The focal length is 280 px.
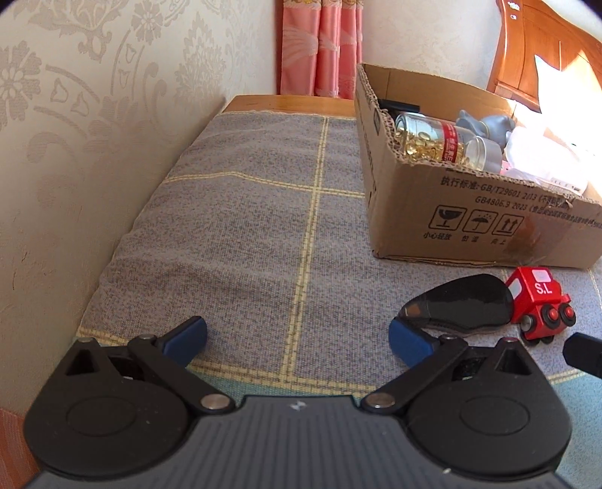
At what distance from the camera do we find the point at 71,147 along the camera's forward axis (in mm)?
125

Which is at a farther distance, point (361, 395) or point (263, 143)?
point (263, 143)

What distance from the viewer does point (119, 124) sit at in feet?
0.55

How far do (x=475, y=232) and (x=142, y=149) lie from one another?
264 mm

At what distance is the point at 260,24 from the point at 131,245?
1.816 feet

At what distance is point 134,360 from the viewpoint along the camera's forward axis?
7.9cm

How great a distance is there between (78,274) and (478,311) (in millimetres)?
259

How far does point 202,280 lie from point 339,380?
0.10 meters

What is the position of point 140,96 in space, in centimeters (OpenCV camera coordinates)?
(-13.2, -13.3, 18.3)

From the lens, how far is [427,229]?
0.503ft

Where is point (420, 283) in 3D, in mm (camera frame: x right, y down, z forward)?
(80, 20, 170)

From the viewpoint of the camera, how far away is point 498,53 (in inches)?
29.89

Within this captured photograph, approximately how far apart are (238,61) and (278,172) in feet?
1.04

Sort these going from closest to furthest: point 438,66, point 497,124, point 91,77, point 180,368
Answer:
point 180,368 < point 91,77 < point 497,124 < point 438,66

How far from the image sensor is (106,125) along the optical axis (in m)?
0.15

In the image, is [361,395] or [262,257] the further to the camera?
[262,257]

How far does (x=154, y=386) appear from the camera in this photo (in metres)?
0.06

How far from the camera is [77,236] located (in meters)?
0.14

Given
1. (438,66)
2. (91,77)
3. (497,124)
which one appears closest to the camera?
(91,77)

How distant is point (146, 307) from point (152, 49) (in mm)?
218

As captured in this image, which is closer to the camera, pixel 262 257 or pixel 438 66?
pixel 262 257

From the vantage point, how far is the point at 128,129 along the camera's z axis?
0.18m

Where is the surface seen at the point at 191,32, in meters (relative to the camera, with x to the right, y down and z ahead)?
(-0.118, -0.246, 0.225)
